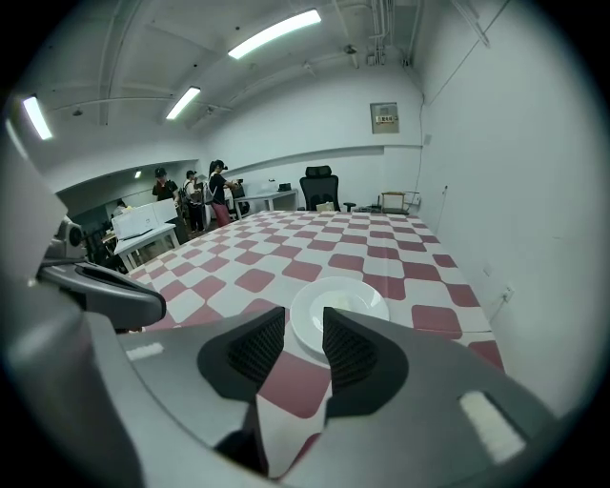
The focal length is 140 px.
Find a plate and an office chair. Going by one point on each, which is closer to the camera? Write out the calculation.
Plate: pixel (355, 303), depth ~ 22.0 cm
Office chair: pixel (318, 188), depth ~ 185.9 cm
Depths: 22.0 < 185.9
Closer to the camera: plate
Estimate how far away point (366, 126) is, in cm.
195.8
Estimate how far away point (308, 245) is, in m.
0.453
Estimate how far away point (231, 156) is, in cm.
326.6
